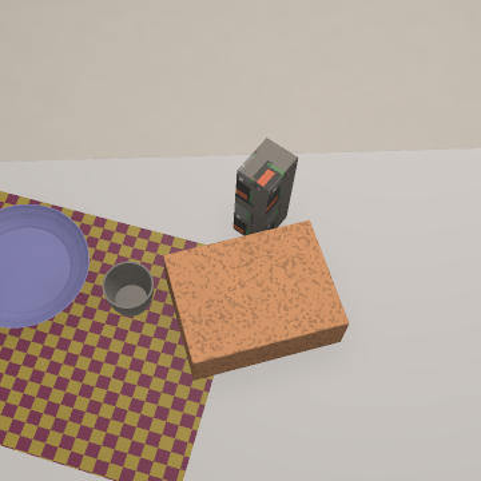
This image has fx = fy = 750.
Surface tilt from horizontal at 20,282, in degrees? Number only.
0
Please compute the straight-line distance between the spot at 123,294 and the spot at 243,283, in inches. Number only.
5.8
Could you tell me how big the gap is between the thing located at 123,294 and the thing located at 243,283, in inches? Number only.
0.7
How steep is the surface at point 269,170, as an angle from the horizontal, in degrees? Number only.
0
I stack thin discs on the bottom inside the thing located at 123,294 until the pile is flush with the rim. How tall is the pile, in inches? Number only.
1.7
